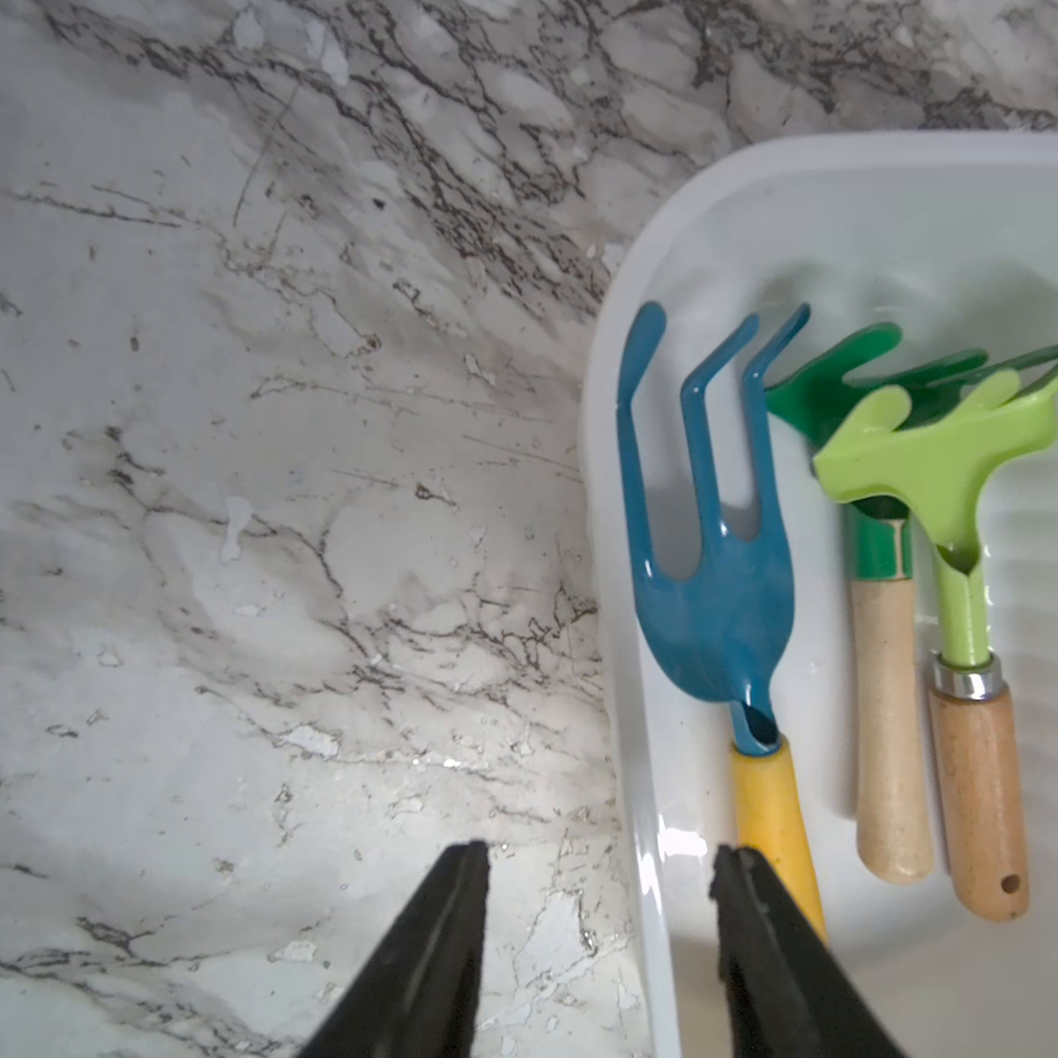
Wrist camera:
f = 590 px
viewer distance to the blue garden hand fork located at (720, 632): 6.3 in.
